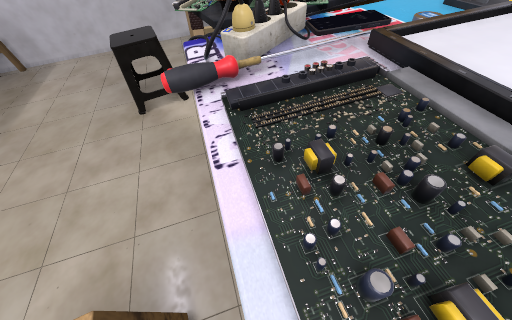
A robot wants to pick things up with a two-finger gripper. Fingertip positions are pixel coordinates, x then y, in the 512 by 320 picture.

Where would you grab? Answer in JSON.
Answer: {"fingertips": [[298, 166], [340, 159]]}

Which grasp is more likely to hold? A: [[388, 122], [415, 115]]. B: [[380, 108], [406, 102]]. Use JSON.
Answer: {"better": "A", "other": "misses"}

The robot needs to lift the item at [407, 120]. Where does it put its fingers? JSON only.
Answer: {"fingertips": [[389, 122], [419, 118]]}

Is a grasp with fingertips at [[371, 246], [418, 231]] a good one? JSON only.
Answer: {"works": true}

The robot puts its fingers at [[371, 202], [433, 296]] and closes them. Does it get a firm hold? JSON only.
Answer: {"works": false, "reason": "blocked"}

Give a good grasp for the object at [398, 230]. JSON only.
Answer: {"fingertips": [[377, 250], [417, 234]]}

